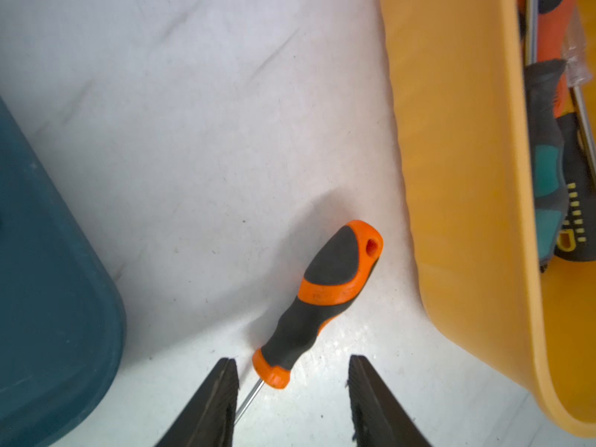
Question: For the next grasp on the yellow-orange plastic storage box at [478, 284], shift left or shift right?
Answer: right

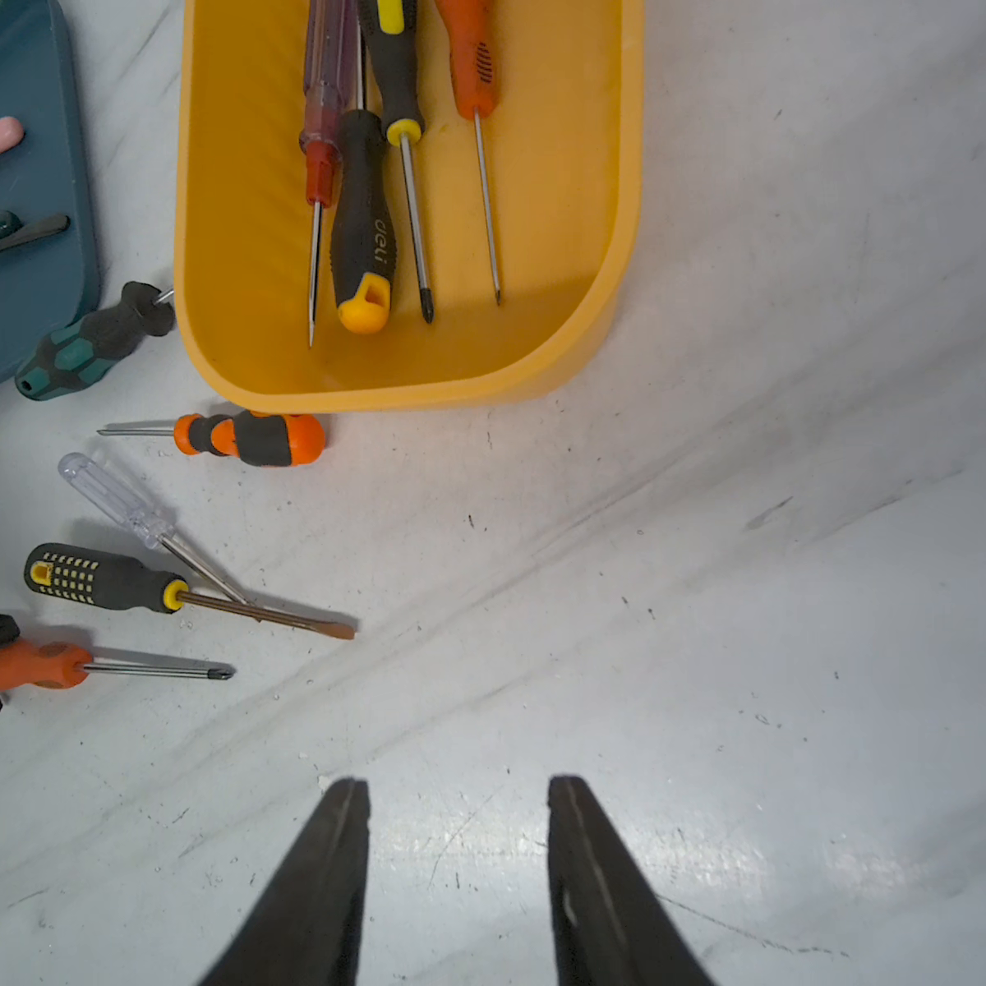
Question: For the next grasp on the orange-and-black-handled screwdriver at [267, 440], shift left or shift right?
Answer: left

